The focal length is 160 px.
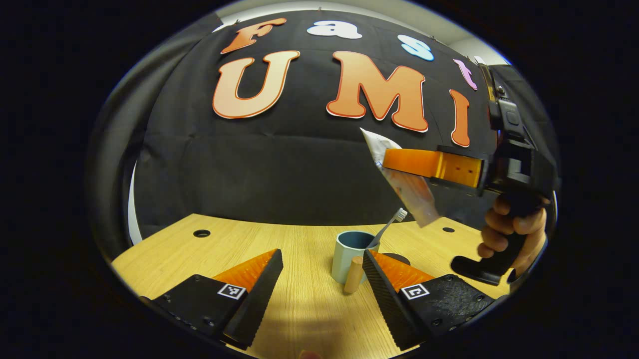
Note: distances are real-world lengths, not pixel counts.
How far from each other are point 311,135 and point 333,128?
0.240ft

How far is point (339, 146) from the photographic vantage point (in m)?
0.483

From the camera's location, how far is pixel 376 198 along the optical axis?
0.545 meters

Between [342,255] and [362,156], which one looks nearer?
[342,255]

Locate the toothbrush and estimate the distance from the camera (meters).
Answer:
(376, 239), 0.249 meters

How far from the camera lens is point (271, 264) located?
4.48 inches

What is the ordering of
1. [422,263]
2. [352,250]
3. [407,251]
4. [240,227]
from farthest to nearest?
[240,227]
[407,251]
[422,263]
[352,250]

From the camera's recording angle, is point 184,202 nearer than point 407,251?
No

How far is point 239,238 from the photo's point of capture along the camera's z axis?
0.408 metres

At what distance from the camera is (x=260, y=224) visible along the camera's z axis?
0.519 meters

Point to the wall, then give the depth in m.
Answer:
(279,169), 0.490 m

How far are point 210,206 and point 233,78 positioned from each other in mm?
552

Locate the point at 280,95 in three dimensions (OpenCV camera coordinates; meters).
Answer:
(-0.125, -0.320, 0.420)

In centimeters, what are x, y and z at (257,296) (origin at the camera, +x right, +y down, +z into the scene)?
(-4.0, 8.2, 7.2)

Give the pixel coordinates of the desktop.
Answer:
(299,309)

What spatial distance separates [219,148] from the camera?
450 millimetres

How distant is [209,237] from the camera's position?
1.227ft

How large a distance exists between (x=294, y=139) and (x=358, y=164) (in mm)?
221

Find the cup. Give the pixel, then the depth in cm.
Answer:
(349, 254), 23.6 cm

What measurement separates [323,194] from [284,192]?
12.8cm

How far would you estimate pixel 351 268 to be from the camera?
0.215m
